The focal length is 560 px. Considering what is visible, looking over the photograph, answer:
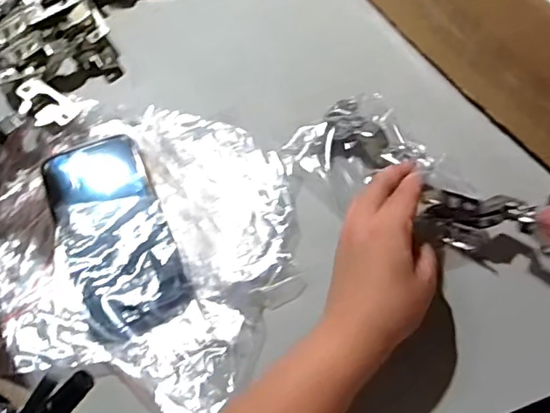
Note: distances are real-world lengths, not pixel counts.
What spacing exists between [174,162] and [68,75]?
0.523 ft

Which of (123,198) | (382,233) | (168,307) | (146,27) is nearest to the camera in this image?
(382,233)

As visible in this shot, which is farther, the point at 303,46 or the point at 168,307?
the point at 303,46

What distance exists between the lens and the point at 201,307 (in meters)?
0.421

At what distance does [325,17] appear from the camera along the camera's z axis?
56.8cm

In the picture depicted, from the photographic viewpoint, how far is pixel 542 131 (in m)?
0.460

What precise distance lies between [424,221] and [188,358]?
0.213 metres

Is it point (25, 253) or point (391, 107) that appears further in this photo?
point (391, 107)

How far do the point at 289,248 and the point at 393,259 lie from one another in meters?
0.109

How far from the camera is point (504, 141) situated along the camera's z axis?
1.612 feet

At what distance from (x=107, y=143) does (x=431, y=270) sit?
29.0 cm

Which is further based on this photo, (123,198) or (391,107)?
(391,107)

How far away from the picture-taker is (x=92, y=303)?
416 mm

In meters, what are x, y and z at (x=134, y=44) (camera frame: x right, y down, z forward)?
(-0.139, -0.161, 0.554)

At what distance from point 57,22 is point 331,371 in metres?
0.414

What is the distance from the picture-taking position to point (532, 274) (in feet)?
1.447

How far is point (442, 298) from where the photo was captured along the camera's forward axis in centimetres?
43.2

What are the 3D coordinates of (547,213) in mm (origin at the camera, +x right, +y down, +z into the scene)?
(192, 5, 396)

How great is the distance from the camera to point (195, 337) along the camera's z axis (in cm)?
41.1

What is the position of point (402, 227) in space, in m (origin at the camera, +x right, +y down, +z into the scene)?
(0.084, 0.014, 0.371)

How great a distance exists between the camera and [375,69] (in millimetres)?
535

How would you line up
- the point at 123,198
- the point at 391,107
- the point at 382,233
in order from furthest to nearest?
the point at 391,107
the point at 123,198
the point at 382,233

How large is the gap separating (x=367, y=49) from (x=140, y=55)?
224 mm
